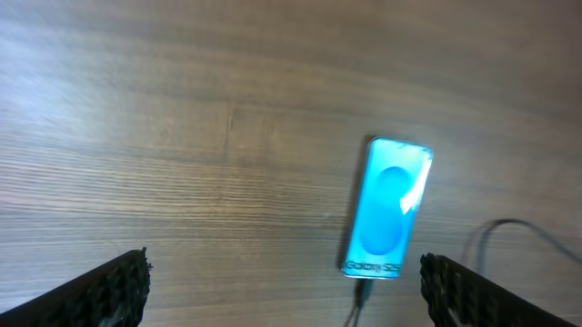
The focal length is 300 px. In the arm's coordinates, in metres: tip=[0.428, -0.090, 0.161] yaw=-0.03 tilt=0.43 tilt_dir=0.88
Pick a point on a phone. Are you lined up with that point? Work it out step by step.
Phone: pixel (398, 160)
Where the gripper would land: (236, 180)
Offset right in the image ~ 0.160 m
Offset up in the image ~ 0.017 m
Image right, in the arm's axes = (cos(yaw), sin(yaw)) = (cos(-0.03), sin(-0.03)) = (1.000, -0.030)
Image up, in the arm's axes = (-sin(yaw), cos(yaw)) = (0.030, 1.000)
Move = offset right * image right + offset up * image up = 0.160 * (1.000, -0.030) + 0.017 * (0.030, 1.000) = (0.161, 0.012) m
Goal = tip + move = (0.428, -0.090) + (0.161, 0.012) = (0.589, -0.078) m
Length of the move = sqrt(0.161**2 + 0.012**2) = 0.161 m
Lined up (within 0.02 m)? 0.161 >= 0.02, so no
